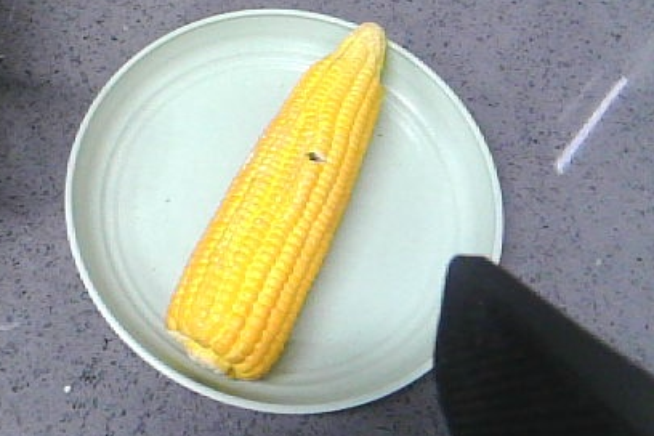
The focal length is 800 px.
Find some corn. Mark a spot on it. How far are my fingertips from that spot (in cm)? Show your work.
Where the fingertips would meet: at (220, 311), depth ≈ 12.0 cm
Corn: at (257, 258), depth ≈ 31.6 cm
Ahead = object depth - fingertip depth = 31.6 - 12.0 = 19.6 cm
Right of the fingertips ≈ 1.5 cm
Down from the fingertips ≈ 2.8 cm
Distance = √(ahead² + right² + down²) = √(19.6² + 1.5² + 2.8²) = 19.9 cm
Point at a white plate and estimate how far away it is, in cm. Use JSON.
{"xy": [172, 129], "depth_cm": 39.1}
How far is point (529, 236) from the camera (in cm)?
38.1
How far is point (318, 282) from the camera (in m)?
0.357
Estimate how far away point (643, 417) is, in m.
0.076
